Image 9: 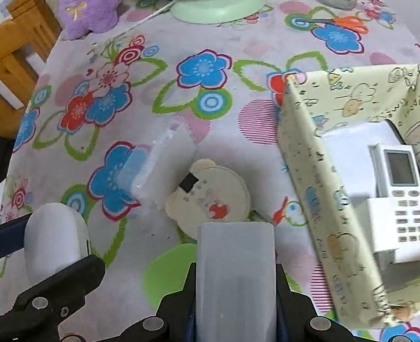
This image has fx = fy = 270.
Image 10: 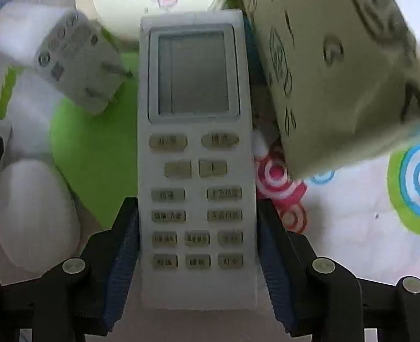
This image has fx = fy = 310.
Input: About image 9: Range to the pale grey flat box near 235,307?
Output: 7.7cm or so.
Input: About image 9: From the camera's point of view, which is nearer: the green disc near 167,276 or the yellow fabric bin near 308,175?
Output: Should be the yellow fabric bin.
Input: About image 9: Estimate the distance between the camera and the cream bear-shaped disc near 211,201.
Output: Maybe 25.4cm.
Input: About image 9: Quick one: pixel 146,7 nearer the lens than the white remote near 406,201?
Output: Nope
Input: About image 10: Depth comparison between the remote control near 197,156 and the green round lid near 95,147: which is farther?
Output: The green round lid is the more distant one.
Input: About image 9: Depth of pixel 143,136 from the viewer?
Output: That's 31.9cm.
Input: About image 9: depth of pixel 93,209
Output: It's roughly 28.6cm from the lens.
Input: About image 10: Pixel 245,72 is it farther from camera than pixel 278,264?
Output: Yep
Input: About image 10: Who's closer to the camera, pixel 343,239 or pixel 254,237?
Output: That's pixel 254,237.
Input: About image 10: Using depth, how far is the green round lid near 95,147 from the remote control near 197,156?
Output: Straight line: 5.4cm.
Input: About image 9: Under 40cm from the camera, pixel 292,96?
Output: Yep
